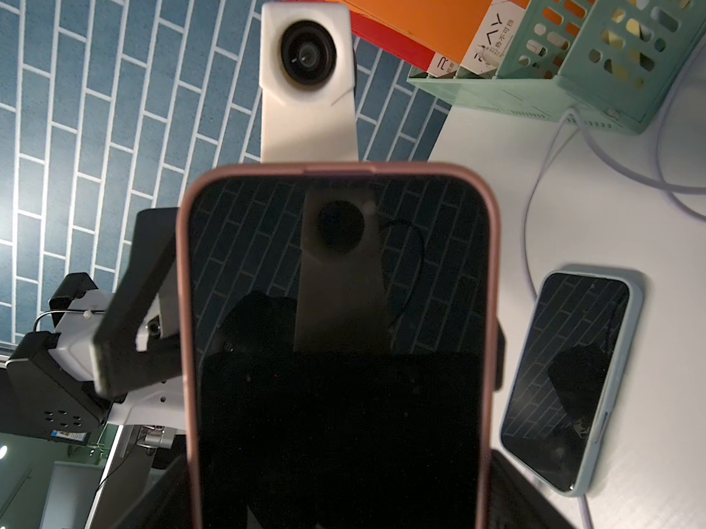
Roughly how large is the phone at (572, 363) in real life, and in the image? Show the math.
Actual span: about 14.9 cm
Opposite edges: (540, 476), (599, 270)
Apparent span = sqrt((599 - 540)^2 + (476 - 270)^2) = 214 px
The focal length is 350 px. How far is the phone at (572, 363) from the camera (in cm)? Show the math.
Depth = focal length * actual span / apparent span = 350 * 14.9 / 214 = 24.4 cm
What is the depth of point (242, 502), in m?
0.09
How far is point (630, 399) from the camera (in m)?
0.23
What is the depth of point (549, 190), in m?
0.34
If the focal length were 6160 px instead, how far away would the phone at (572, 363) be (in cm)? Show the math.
Depth = focal length * actual span / apparent span = 6160 * 14.9 / 214 = 428.9 cm
